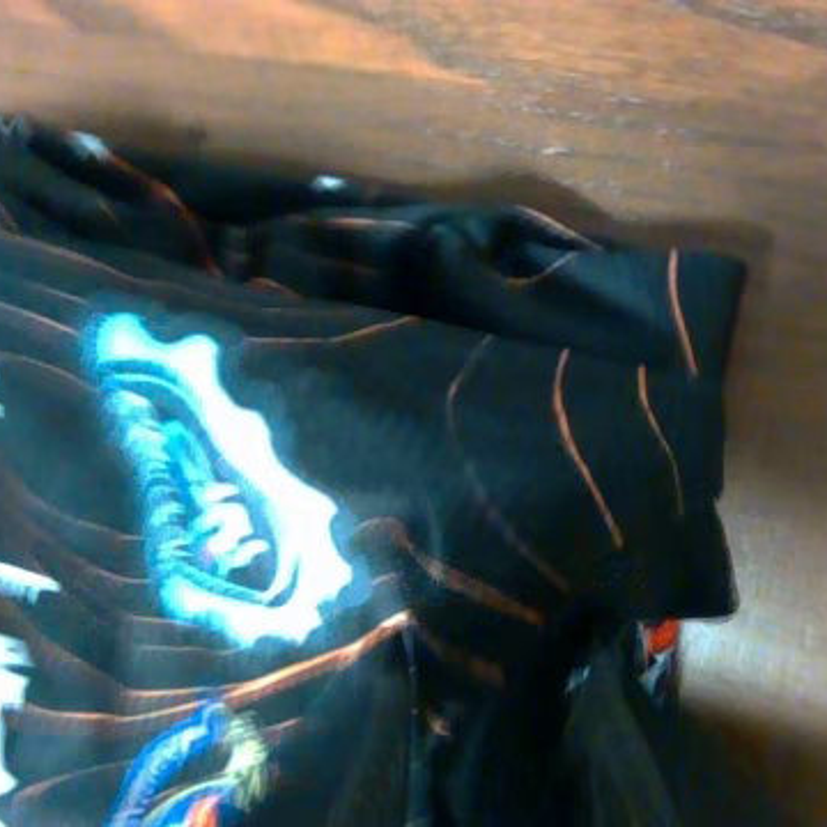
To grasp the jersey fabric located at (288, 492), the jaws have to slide left.
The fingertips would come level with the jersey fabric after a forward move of 3 cm.
